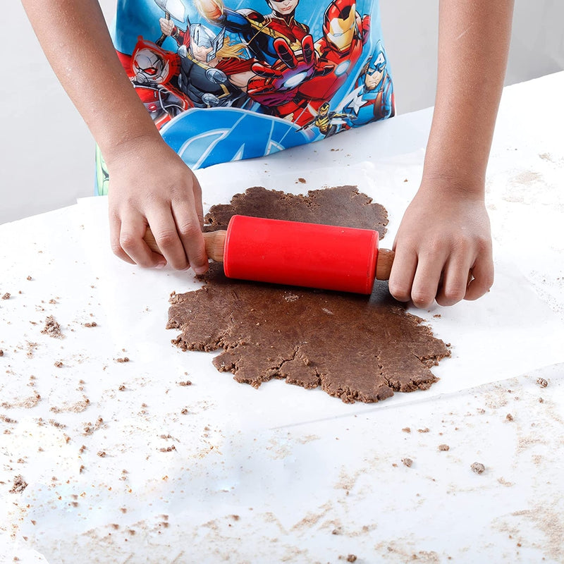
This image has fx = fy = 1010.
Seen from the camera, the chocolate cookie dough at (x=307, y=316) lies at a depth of 72 cm.
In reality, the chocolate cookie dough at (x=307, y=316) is 17 cm wide.
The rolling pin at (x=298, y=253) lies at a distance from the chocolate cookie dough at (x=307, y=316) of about 5 cm.
